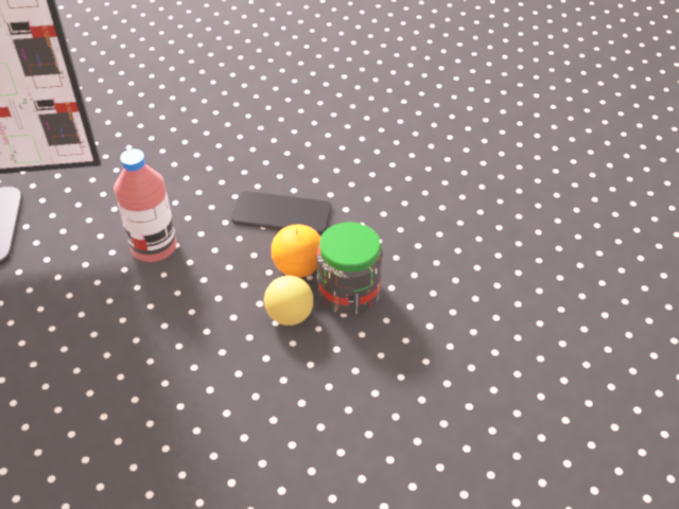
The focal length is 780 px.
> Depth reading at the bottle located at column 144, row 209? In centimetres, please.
107.9
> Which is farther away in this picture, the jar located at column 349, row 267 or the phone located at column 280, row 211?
phone
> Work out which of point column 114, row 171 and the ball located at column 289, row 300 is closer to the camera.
ball located at column 289, row 300
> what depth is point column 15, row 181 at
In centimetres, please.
127.4
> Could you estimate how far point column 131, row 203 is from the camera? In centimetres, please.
106.9
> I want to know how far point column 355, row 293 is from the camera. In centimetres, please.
105.0
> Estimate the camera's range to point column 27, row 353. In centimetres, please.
104.1
